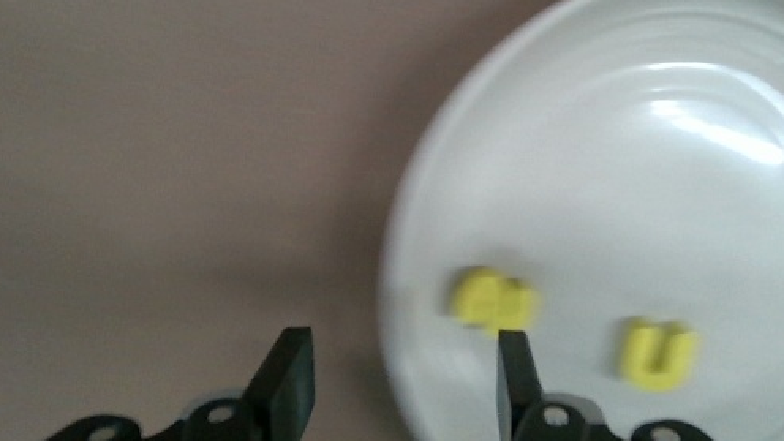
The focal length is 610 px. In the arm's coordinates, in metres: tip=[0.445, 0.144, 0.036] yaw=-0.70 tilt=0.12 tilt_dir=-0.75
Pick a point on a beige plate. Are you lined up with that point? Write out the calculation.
Beige plate: pixel (759, 75)
Spot straight below the gripper: (402, 328)
Offset right in the picture ≈ 0.123 m
Offset up in the picture ≈ 0.075 m
Picture right, in the arm's axes = (cos(yaw), sin(yaw)) = (cos(-0.70), sin(-0.70)) = (0.765, -0.644)
Picture up, in the arm's axes = (-sin(yaw), cos(yaw)) = (0.644, 0.765)
Move = offset right × picture right + offset up × picture up = 0.123 × (0.765, -0.644) + 0.075 × (0.644, 0.765) = (0.142, -0.022) m
Goal = tip + move = (0.445, 0.144) + (0.142, -0.022) = (0.587, 0.122) m
Distance to move = √(0.142² + (-0.022)²) = 0.144 m
Lined up (within 0.02 m)? 0.144 ≥ 0.02, so no
